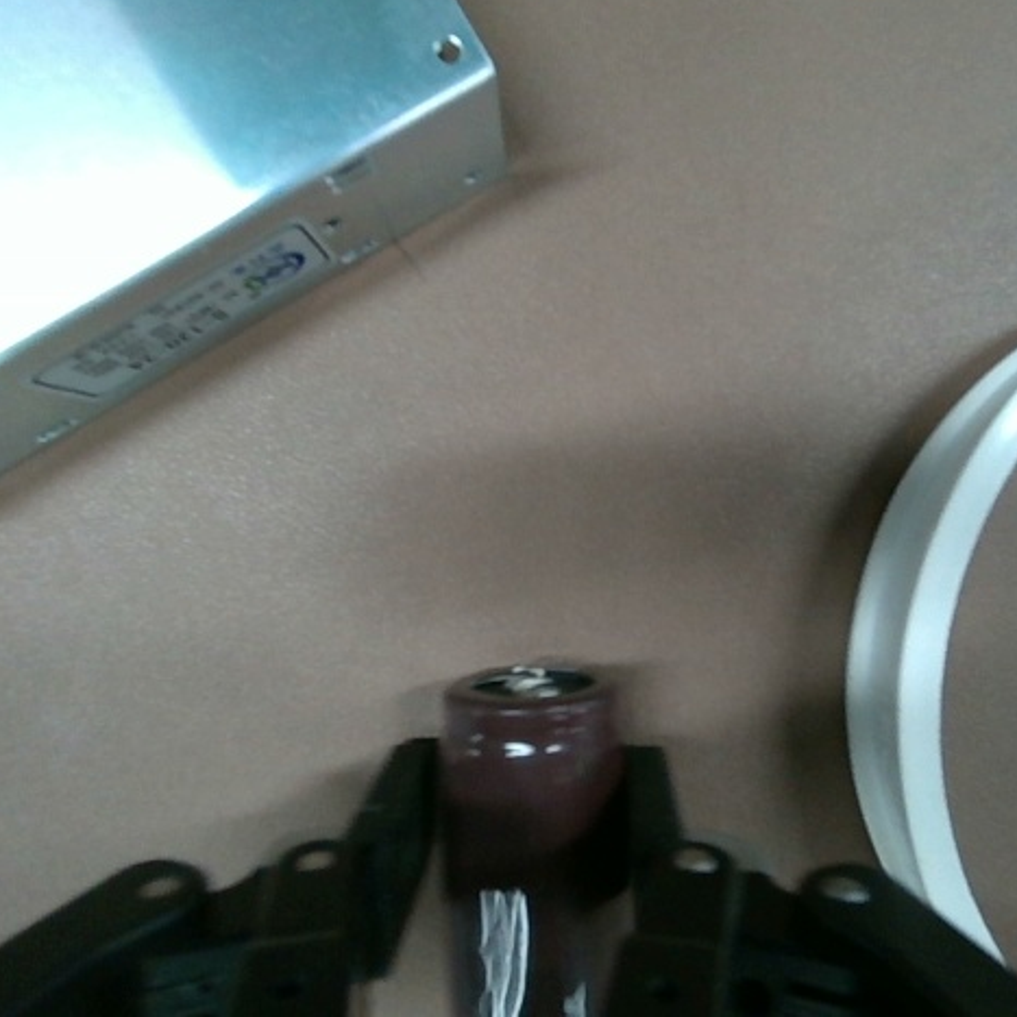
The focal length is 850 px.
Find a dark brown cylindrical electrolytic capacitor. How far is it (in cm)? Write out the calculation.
Location: (528, 745)
Opposite edges: (445, 840), (606, 840)
Size in pixels = 606 − 445 = 161 px
Actual size ≈ 2.6 cm
Depth = focal length × actual size / size in pixels = 850 × 2.6 / 161 = 13.7 cm
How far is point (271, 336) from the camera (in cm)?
15.6
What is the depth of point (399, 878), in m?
0.13
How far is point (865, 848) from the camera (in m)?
0.16
